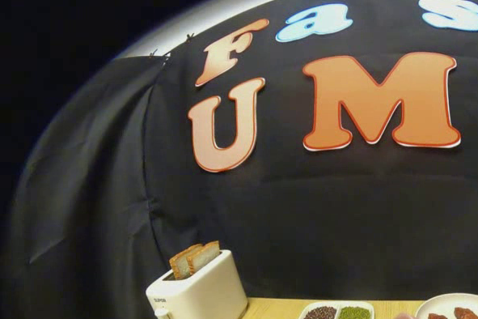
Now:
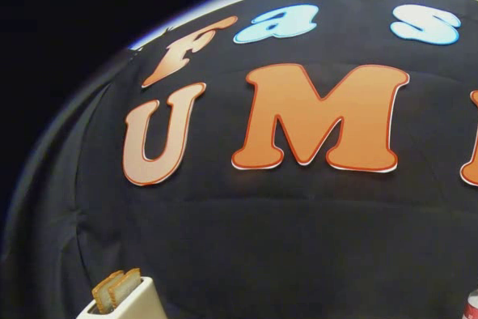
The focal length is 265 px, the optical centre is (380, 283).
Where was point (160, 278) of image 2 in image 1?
[238, 253]
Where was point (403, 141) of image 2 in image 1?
[462, 119]
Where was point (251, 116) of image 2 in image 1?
[316, 103]
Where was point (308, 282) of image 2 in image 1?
[383, 255]
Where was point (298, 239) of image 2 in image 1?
[373, 213]
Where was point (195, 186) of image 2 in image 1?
[268, 169]
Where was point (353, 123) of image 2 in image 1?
[412, 104]
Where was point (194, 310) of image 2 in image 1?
[269, 283]
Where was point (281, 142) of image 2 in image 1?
[347, 124]
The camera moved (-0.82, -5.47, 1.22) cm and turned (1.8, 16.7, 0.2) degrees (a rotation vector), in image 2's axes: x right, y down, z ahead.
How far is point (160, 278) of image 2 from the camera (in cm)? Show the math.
Match in image 1: (238, 253)
Lens distortion: too large to triangulate
Depth by eye ≈ 52.4 cm
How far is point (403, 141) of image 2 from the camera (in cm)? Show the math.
Match in image 1: (462, 119)
Lens distortion: too large to triangulate
Depth by eye ≈ 47.7 cm
